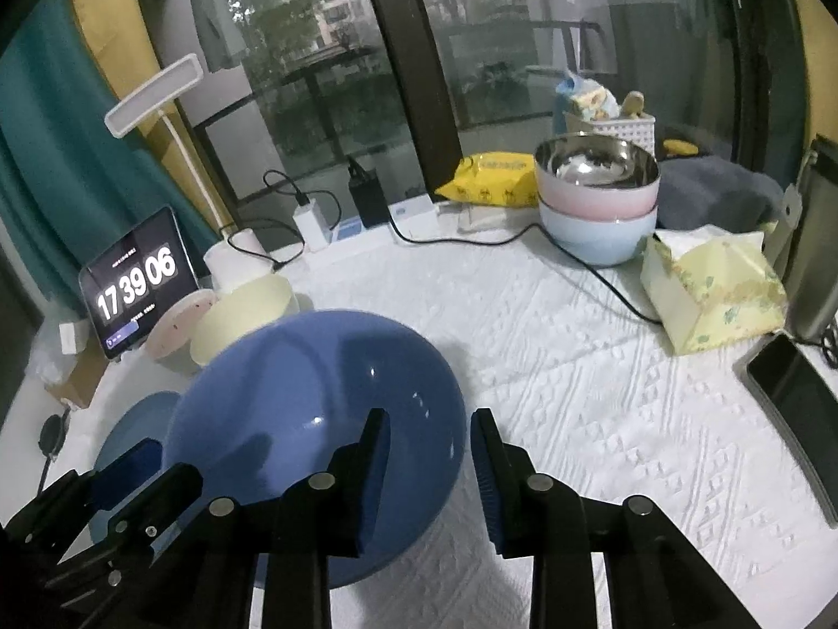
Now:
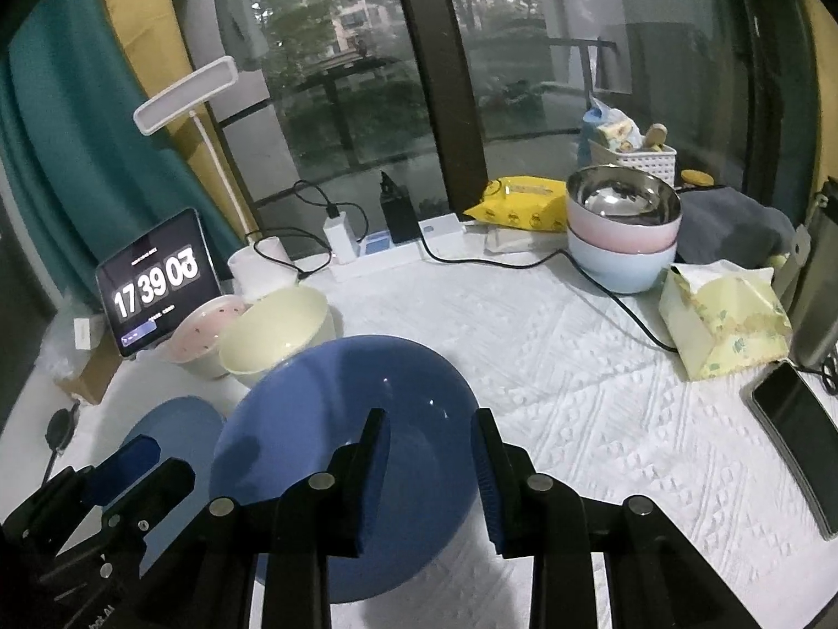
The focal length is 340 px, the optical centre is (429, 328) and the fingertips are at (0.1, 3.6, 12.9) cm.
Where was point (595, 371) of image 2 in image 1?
[571, 348]
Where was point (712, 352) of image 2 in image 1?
[699, 322]
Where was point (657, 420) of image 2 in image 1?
[640, 399]
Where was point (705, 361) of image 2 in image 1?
[692, 332]
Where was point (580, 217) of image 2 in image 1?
[552, 187]
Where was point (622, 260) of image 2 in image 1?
[598, 230]
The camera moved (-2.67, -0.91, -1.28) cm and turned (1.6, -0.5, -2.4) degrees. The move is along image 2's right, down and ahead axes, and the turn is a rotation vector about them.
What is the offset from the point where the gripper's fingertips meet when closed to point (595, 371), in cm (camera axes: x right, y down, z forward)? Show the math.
Match in image 1: (571, 348)
Lens distortion: too large to triangulate
Depth by eye ≈ 25.6 cm
Right of the camera ≈ 13.7 cm
Down from the camera ≈ 3.6 cm
From the fingertips = (right, down, depth) - fingertips = (13.7, 3.6, 25.6) - (0.1, 3.6, 12.9) = (13.6, 0.0, 12.7) cm
Is that point where the fingertips would close? no
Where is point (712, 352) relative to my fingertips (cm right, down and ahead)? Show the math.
Match in image 1: (699, 322)
Lens distortion: too large to triangulate
Depth by eye ≈ 18.7 cm
Right of the camera ≈ 21.0 cm
Down from the camera ≈ 1.8 cm
From the fingertips = (right, down, depth) - fingertips = (21.0, 1.8, 18.7) - (0.1, 3.6, 12.9) = (20.9, -1.8, 5.8) cm
Is that point where the fingertips would close? no
